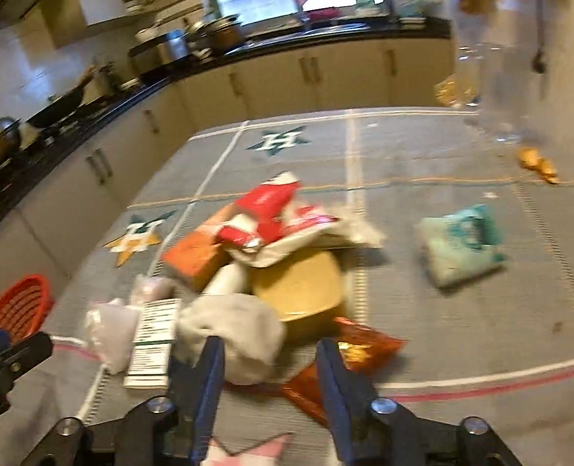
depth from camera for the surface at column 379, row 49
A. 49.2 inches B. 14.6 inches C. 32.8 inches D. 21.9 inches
A. 49.2 inches
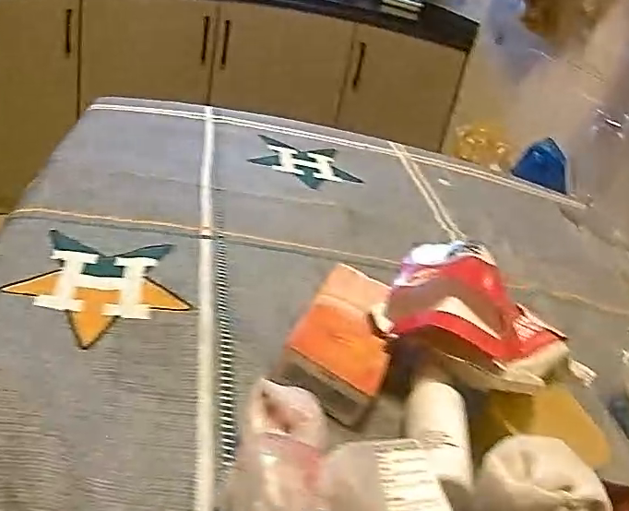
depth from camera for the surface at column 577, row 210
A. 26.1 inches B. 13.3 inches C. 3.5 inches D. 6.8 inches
A. 26.1 inches
